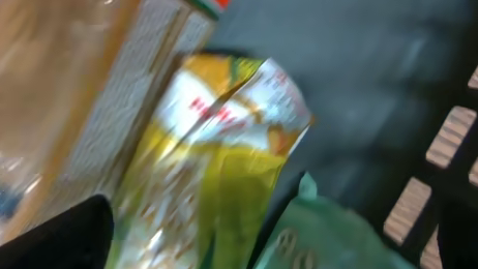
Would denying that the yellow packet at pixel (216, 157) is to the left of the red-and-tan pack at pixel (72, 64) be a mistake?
no

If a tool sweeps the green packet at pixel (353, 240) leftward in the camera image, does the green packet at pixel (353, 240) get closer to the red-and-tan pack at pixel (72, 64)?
yes

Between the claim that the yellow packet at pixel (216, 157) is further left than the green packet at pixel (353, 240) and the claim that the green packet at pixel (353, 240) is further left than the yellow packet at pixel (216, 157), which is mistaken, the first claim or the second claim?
the second claim

